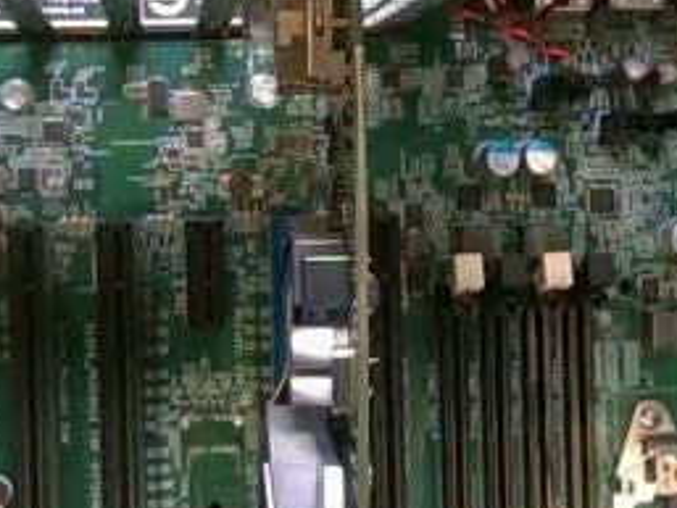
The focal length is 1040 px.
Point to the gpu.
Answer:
(320, 304)

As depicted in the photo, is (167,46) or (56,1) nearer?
(56,1)

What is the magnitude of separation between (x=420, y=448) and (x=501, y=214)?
0.06 meters

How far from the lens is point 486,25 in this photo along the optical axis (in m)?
0.25

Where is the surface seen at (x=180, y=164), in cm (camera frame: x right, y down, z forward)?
(-3.8, -2.1, 24.4)

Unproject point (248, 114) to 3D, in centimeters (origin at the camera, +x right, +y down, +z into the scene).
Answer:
(-2.2, -3.3, 24.6)

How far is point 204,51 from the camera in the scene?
0.798 feet

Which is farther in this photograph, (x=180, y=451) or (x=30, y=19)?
(x=180, y=451)

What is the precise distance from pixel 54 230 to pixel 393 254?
0.264 ft

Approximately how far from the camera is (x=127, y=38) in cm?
24.0

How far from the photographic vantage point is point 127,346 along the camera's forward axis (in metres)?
0.24

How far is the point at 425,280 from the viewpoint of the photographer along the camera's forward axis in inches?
10.03

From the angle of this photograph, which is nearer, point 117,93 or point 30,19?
point 30,19

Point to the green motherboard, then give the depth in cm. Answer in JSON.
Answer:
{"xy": [180, 122], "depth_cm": 24.3}

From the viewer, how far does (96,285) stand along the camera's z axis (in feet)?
0.79

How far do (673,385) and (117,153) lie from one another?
147 mm

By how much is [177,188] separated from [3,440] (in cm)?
7.2

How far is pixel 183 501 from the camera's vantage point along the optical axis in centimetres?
24.8

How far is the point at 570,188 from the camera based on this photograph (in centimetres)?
26.0
